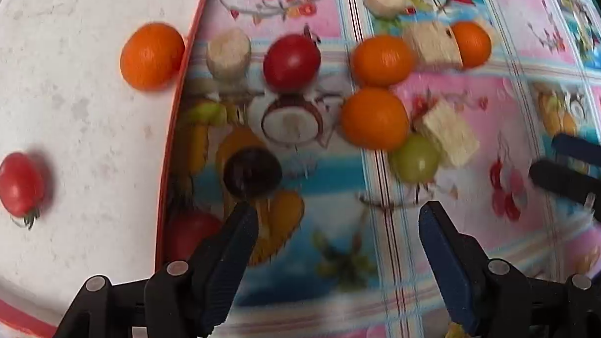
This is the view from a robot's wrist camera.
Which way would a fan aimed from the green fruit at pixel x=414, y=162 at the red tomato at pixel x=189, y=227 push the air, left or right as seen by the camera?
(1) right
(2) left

2

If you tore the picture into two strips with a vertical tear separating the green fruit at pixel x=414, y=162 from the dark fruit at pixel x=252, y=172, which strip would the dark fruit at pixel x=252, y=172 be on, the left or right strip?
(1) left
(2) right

1

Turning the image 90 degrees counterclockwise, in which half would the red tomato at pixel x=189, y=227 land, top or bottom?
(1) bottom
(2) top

1

